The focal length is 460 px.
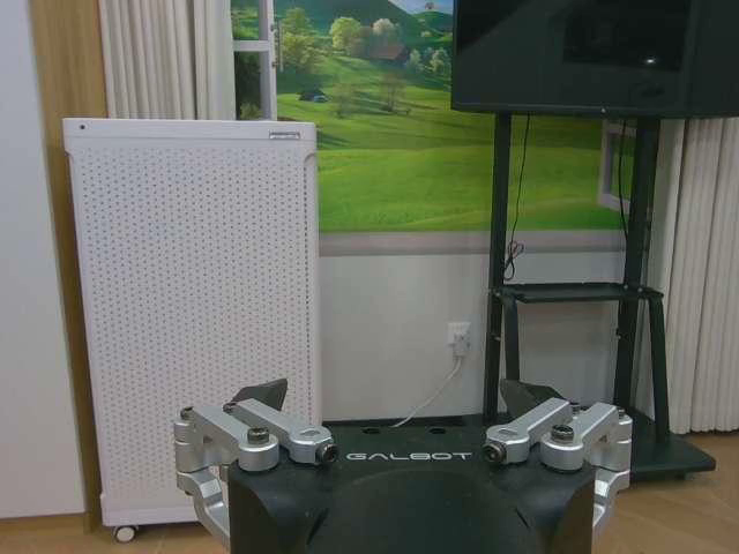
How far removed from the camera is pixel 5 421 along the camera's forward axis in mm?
1125

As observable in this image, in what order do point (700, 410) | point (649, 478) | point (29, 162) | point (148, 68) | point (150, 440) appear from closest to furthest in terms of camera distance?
point (29, 162) → point (150, 440) → point (148, 68) → point (649, 478) → point (700, 410)

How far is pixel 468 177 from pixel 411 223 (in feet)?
0.85

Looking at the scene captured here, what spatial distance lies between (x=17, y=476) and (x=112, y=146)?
2.875 feet

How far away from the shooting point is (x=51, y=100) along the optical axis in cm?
105.5

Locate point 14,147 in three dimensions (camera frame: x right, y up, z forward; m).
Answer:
(-0.812, 0.311, 1.020)

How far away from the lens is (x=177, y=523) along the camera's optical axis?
1.25 m

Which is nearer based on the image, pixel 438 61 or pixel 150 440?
pixel 150 440

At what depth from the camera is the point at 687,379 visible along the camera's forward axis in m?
1.66

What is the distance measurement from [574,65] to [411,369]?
3.747 ft

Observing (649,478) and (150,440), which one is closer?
(150,440)

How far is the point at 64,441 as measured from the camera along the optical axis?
1146 mm

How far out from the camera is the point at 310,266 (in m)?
1.10

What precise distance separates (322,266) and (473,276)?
21.91 inches

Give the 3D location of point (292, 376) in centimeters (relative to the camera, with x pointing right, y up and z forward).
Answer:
(-19.9, -23.3, 113.6)

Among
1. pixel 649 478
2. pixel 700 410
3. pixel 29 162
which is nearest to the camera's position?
pixel 29 162

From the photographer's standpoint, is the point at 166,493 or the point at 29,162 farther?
the point at 166,493

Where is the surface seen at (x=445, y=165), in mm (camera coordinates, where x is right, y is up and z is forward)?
(256, 417, 1600)

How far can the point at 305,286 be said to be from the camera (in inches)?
43.53

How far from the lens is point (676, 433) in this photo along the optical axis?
65.97 inches

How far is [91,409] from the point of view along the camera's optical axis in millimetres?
1185

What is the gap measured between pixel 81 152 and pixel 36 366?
1.759ft

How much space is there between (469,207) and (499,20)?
1.939ft
